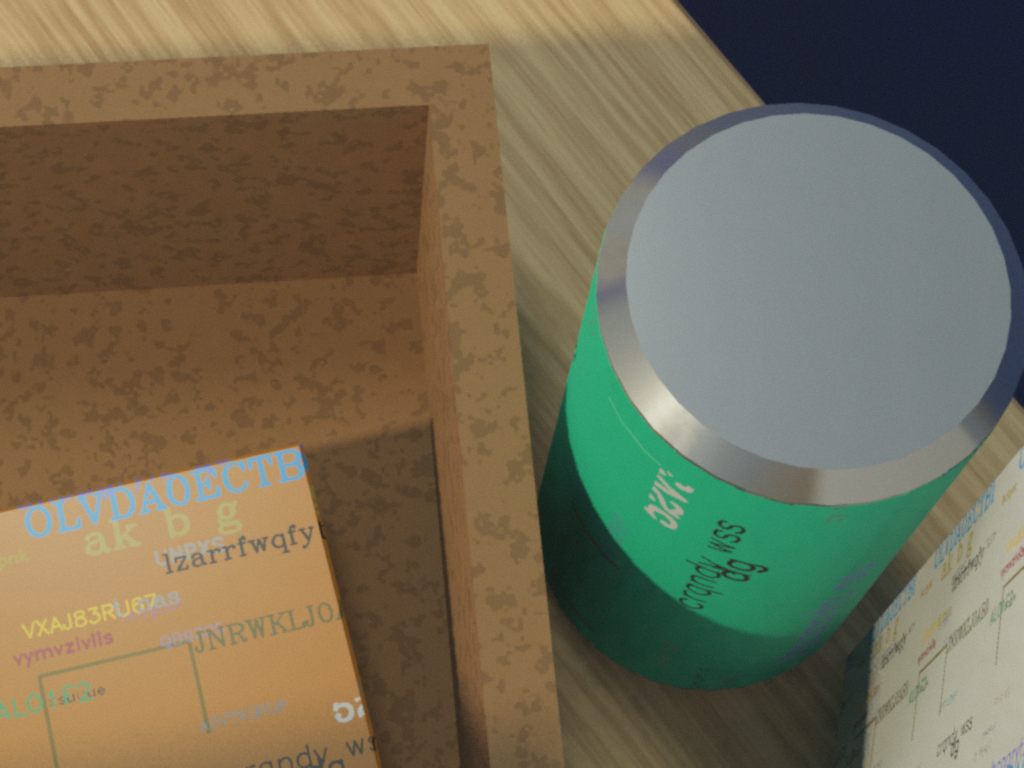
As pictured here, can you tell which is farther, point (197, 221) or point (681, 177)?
point (197, 221)

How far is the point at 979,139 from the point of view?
1042 mm

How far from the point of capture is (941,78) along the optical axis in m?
1.040

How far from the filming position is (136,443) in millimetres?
440

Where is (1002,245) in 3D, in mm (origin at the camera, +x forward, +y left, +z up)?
(337, -74, 21)

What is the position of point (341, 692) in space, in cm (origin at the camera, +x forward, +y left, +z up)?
(39.4, 3.0, -5.5)

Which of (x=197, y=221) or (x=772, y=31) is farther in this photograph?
(x=772, y=31)

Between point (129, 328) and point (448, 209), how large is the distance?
95mm

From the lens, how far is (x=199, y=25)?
0.479 meters

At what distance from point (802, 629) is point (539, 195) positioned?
12.1cm

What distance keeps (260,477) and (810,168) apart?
12.5 cm

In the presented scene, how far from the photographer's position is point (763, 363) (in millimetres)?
326

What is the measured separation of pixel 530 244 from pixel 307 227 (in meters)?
0.055

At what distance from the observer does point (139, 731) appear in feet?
1.275

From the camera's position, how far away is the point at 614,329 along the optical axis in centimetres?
32.9

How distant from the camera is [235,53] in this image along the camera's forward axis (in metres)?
0.477

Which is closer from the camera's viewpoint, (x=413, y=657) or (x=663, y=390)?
(x=663, y=390)

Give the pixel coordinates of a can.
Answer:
[771, 388]
